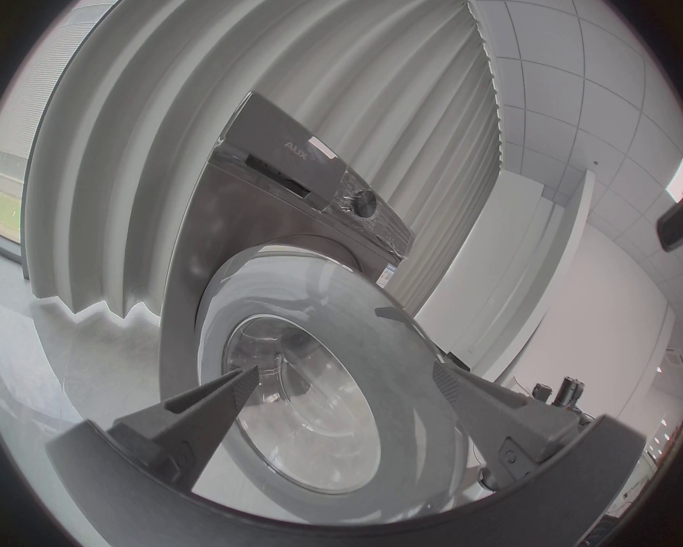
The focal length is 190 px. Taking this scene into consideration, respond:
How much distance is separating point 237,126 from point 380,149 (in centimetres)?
80.7

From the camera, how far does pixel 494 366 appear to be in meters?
1.473

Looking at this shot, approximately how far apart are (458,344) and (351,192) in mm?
2878

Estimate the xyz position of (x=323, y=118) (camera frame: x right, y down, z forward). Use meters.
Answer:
(-0.076, -0.637, 0.633)

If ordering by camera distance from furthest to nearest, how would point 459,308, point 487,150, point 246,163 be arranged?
1. point 459,308
2. point 487,150
3. point 246,163

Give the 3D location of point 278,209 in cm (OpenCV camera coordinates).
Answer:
(-10.7, -11.0, 30.2)

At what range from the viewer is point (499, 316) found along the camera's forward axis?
82.39 inches

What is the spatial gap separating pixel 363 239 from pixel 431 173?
1075 millimetres

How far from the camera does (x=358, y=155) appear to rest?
0.825m

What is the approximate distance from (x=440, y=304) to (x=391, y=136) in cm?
239.3

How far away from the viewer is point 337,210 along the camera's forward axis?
363mm

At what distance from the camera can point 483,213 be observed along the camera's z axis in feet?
7.256

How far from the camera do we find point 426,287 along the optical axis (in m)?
2.295

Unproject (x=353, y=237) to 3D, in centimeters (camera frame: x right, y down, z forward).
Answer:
(2.8, -8.3, 43.3)

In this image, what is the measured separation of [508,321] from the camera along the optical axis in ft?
6.617

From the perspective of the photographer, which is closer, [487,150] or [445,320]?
[487,150]

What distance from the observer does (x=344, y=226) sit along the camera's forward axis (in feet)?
1.303

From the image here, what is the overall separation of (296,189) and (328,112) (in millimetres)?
619

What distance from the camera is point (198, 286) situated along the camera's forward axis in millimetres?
285

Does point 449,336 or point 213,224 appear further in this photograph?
point 449,336

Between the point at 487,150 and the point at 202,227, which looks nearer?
the point at 202,227

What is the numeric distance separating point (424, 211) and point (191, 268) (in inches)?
57.24

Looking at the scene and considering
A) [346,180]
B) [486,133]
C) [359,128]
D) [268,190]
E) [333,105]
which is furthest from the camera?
[486,133]
